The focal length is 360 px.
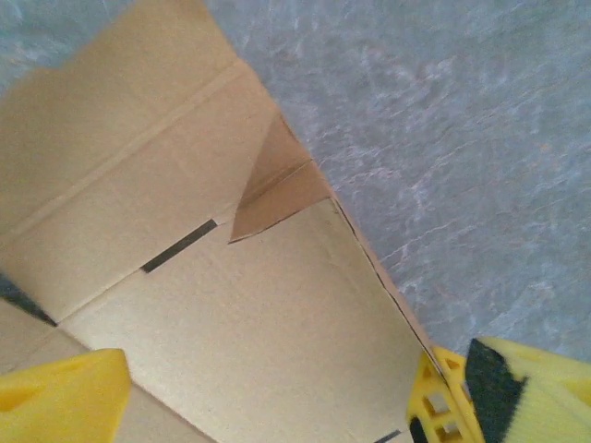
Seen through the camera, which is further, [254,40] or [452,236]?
[452,236]

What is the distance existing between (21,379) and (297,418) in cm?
19.7

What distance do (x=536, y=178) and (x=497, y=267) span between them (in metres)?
0.089

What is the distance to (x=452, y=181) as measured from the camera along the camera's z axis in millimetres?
276

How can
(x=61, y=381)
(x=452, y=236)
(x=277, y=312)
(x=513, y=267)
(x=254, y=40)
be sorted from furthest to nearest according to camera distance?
(x=513, y=267), (x=452, y=236), (x=277, y=312), (x=254, y=40), (x=61, y=381)

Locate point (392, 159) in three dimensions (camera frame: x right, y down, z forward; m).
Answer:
(0.069, -0.043, 0.246)

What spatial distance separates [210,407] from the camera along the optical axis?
0.687 ft

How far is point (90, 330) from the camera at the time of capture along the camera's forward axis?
0.576 ft

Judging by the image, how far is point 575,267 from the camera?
38.5 cm

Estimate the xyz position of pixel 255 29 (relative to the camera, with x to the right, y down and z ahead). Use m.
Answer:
(-0.019, -0.101, 0.190)

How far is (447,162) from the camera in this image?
27.0 centimetres

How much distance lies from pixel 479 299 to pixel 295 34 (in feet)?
0.865

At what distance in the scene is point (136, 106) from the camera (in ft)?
0.554

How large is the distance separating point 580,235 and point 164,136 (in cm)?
42.1

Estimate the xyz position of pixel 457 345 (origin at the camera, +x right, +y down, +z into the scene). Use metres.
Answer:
(0.145, 0.107, 0.314)

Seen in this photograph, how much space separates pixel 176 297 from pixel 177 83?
0.108 metres

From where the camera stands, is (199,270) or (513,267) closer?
(199,270)

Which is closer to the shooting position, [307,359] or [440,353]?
[440,353]

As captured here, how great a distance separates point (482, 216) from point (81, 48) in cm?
29.7

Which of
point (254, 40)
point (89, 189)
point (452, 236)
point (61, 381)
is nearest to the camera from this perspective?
point (61, 381)

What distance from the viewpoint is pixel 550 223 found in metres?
0.348

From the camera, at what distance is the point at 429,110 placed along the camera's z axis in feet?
0.834

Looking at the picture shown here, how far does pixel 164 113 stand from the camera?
0.175 m
